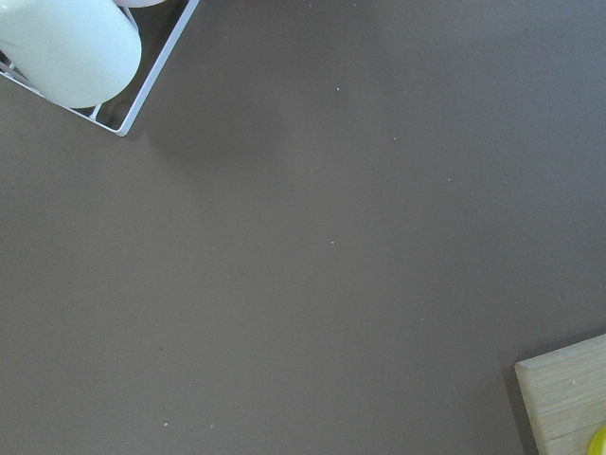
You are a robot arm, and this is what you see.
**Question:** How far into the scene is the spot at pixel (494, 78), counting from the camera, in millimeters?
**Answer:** 400 mm.

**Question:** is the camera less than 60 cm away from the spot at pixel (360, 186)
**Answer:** Yep.

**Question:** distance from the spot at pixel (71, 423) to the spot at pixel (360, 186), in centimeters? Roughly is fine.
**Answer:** 32 cm.

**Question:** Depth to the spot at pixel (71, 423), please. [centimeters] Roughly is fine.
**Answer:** 37 cm.

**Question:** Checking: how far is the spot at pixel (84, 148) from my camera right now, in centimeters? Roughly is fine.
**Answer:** 38 cm.

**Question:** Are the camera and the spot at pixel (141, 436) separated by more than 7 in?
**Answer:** Yep.

